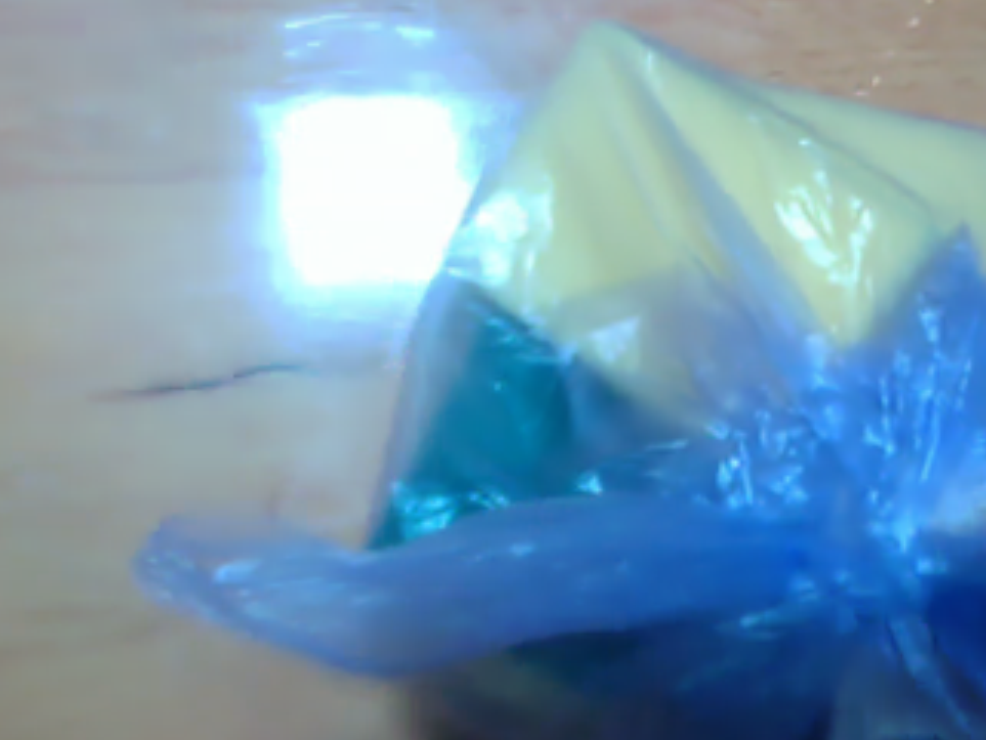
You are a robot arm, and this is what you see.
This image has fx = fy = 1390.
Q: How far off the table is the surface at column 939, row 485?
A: 11.5 centimetres
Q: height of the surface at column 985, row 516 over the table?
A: 11.8 centimetres
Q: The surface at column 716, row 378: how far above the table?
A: 10.1 centimetres
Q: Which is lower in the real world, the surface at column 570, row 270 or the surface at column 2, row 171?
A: The surface at column 2, row 171
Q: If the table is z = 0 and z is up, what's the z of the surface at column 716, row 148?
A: 8.3 centimetres
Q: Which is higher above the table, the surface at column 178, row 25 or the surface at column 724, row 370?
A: The surface at column 724, row 370
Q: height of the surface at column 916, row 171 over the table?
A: 8.0 centimetres
